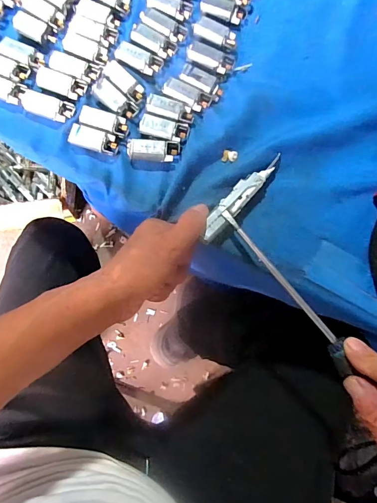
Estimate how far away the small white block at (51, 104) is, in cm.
35.1
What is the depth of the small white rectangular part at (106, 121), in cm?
34.7
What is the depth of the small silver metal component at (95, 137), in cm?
34.6
